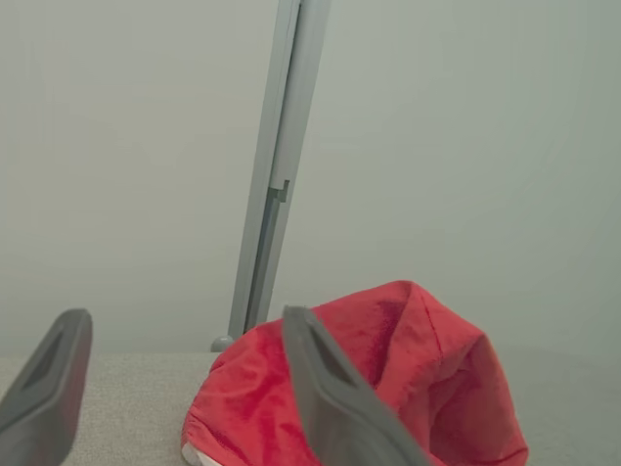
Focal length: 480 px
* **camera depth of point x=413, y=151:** 82.6 centimeters.
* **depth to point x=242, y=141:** 68.9 centimeters.
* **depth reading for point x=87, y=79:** 56.9 centimeters.
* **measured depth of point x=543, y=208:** 97.6 centimeters.
